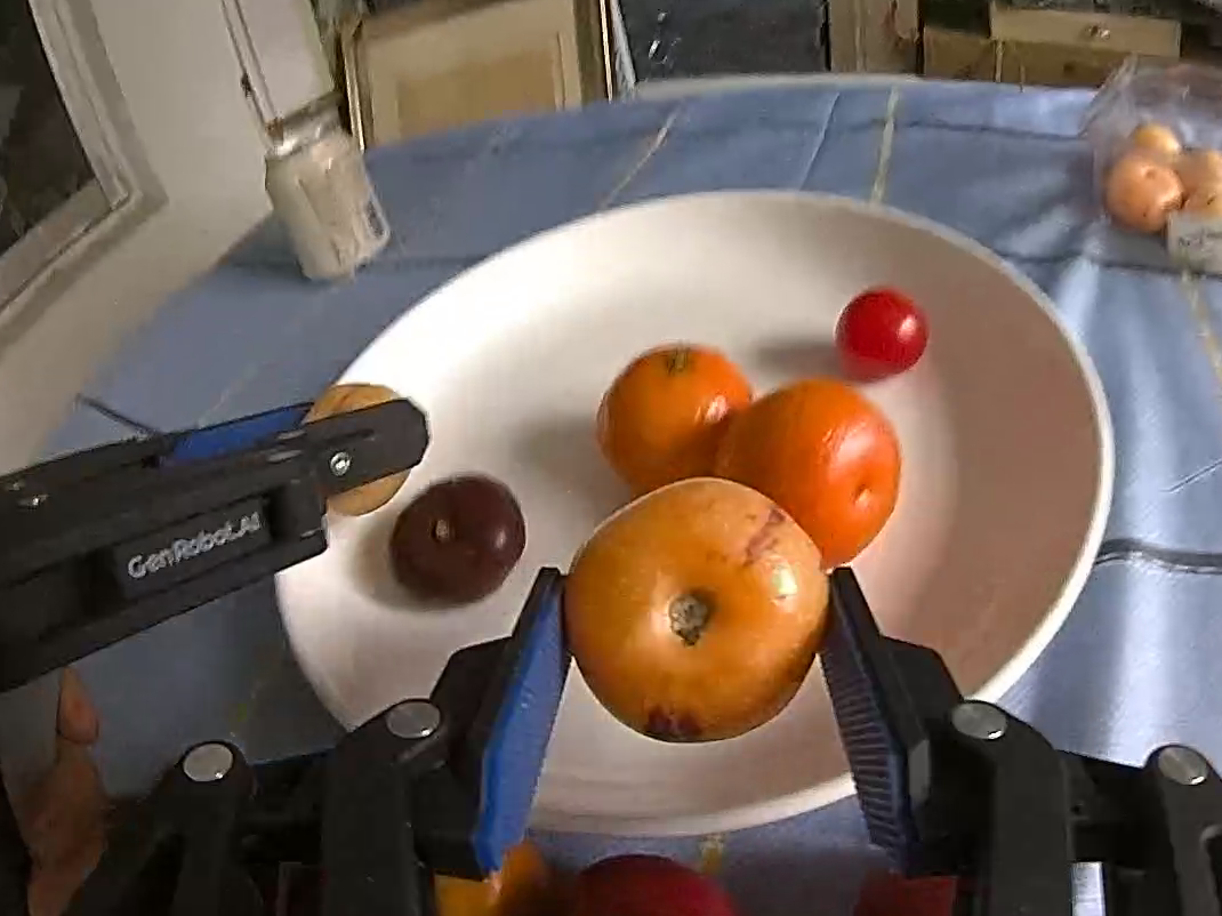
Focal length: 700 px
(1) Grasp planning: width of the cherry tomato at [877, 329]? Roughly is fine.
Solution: 3 cm.
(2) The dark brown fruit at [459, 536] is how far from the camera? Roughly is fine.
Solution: 19 cm.
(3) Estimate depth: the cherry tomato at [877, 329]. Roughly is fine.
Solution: 22 cm.
